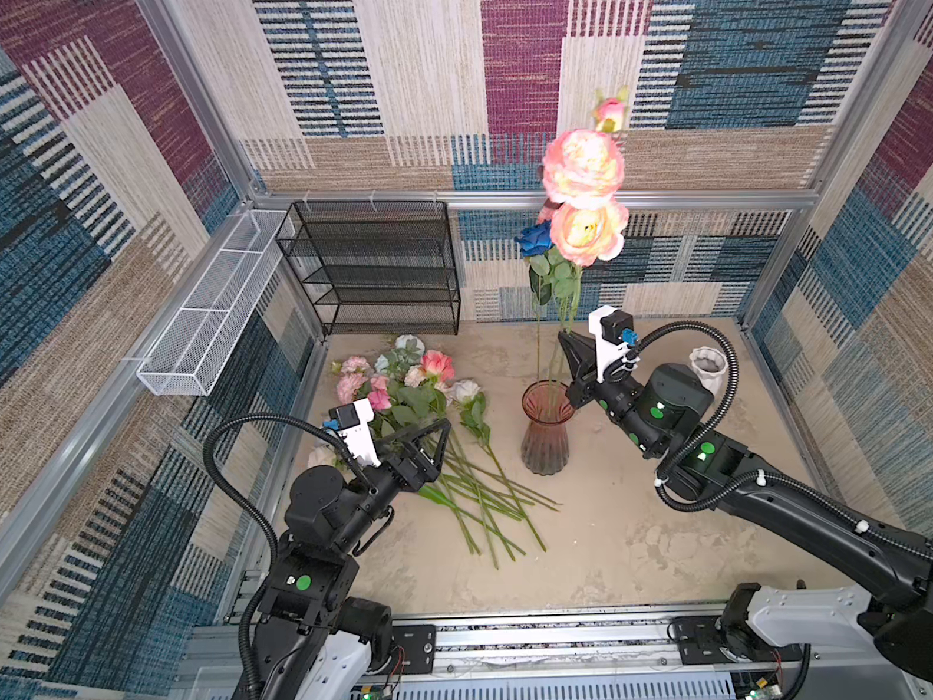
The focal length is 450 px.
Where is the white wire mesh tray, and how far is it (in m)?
(230, 283), 0.834 m
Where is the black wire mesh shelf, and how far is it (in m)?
(368, 268), 1.127 m
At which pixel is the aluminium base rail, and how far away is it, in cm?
(617, 653), 74.1 cm
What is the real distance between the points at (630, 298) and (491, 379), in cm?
45.1
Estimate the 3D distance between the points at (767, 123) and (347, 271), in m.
0.987
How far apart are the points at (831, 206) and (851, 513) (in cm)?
78.0
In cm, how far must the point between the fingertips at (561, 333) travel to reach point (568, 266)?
16.2
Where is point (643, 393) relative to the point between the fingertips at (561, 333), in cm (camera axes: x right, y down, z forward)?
8.0, 7.8, -13.8
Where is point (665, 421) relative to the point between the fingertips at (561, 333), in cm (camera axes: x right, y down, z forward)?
10.1, 10.9, -14.9
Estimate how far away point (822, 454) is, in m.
0.994
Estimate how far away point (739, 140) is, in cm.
90.9
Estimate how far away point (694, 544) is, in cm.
85.6
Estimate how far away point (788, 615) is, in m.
0.578
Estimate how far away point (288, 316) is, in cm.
113.0
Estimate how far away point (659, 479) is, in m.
0.511
